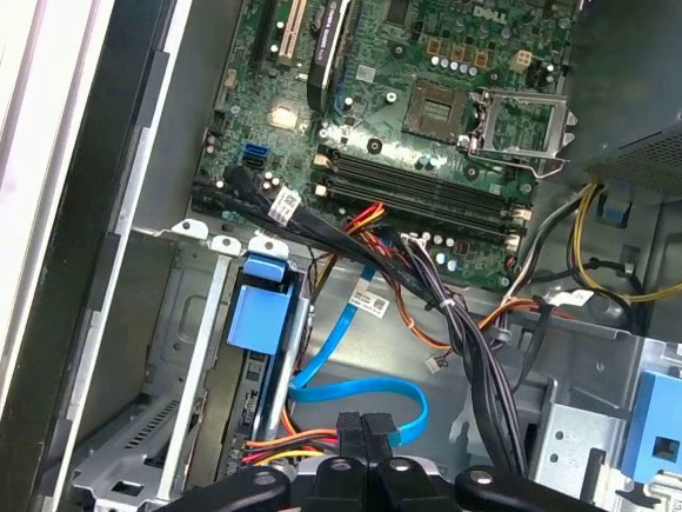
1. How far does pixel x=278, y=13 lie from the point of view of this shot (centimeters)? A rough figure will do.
34 centimeters
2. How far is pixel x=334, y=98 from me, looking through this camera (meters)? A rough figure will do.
0.34 meters
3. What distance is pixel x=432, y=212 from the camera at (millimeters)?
333 millimeters
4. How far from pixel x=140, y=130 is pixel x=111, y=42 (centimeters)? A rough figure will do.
3 centimeters
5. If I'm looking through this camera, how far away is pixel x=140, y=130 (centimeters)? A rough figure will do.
18 centimeters
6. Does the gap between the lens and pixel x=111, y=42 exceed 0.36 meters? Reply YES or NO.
NO
